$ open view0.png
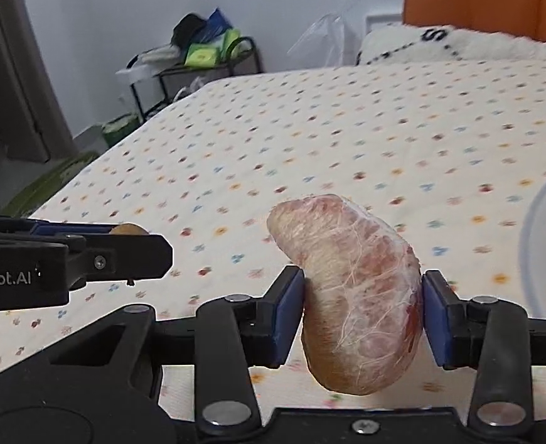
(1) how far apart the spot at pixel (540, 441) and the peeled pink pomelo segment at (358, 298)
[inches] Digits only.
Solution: 3
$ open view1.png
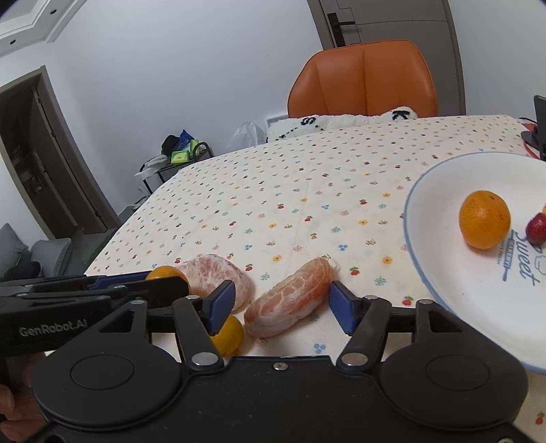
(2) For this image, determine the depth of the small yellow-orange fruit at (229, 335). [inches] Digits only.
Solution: 6
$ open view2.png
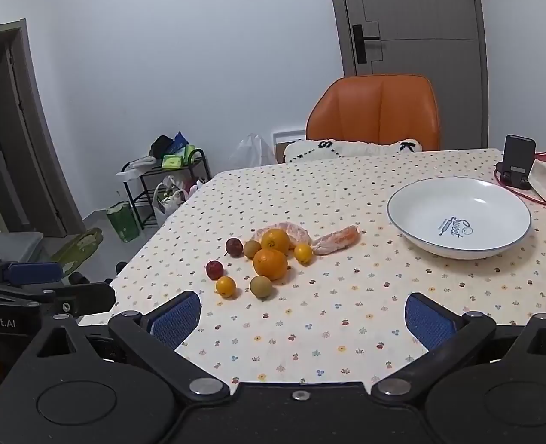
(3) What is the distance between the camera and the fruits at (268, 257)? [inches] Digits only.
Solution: 15
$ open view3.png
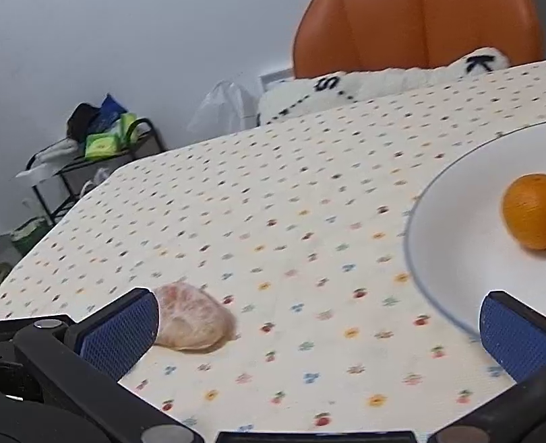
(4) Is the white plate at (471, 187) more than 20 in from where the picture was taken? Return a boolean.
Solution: false
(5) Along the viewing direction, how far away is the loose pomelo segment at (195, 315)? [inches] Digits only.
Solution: 12
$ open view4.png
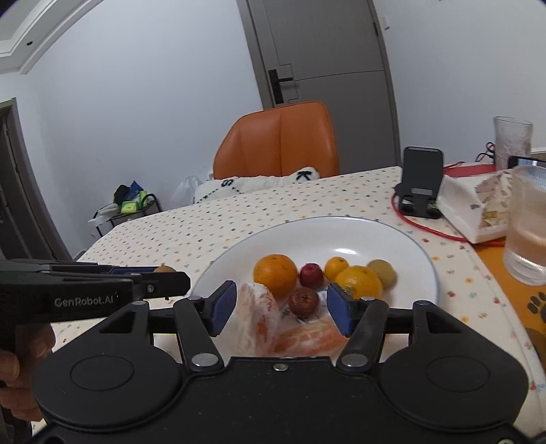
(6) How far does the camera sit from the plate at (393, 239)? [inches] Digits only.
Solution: 9
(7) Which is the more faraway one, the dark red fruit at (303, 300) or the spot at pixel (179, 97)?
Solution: spot at pixel (179, 97)
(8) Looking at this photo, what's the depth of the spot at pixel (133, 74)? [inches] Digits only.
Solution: 56
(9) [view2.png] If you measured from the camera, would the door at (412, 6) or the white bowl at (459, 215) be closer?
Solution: white bowl
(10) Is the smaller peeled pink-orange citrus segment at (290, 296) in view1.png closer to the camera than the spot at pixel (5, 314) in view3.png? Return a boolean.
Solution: true
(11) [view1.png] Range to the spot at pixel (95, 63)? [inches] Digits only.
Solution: 58
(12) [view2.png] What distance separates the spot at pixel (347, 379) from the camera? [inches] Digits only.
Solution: 10
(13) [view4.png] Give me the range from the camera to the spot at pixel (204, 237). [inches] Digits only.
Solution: 16
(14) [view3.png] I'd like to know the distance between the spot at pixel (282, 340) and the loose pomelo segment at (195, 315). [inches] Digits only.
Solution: 2
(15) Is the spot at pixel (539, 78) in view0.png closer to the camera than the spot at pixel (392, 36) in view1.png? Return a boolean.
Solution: true
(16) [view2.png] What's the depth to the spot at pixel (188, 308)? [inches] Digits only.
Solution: 5
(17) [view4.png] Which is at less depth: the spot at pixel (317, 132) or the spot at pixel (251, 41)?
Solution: spot at pixel (317, 132)
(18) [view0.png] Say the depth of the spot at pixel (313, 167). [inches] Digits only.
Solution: 14
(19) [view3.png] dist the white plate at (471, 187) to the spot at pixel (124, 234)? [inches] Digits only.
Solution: 13
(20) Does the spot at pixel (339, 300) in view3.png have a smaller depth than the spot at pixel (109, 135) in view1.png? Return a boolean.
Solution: true
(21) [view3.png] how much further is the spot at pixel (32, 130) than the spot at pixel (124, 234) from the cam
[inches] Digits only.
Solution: 69
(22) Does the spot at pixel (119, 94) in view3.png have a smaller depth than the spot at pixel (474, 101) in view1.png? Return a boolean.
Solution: false
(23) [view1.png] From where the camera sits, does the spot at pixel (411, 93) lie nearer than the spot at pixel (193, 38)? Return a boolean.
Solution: true
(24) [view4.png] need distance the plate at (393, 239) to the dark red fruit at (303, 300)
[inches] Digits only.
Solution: 4
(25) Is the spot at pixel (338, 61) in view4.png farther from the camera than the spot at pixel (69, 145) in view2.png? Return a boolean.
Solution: false
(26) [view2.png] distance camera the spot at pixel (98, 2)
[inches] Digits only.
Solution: 68
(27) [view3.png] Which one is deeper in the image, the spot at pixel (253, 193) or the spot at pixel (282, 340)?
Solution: spot at pixel (253, 193)
